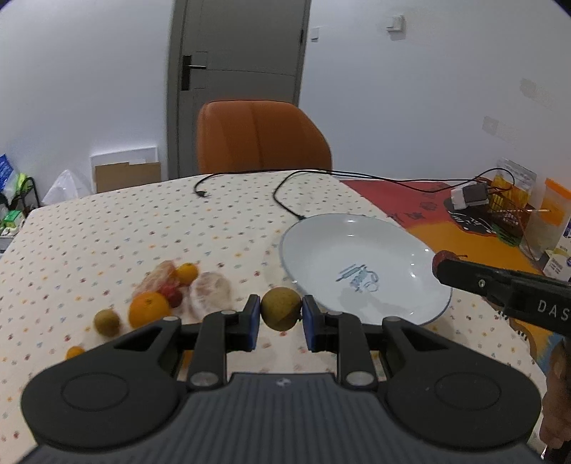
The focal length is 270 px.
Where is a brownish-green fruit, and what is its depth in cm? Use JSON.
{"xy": [280, 311], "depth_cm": 13.3}
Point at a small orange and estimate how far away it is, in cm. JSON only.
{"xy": [149, 306], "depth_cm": 20.1}
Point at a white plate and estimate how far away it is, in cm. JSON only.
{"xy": [361, 266], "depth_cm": 32.5}
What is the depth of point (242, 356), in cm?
20.9
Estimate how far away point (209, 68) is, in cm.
133.0
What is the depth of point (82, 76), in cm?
99.7
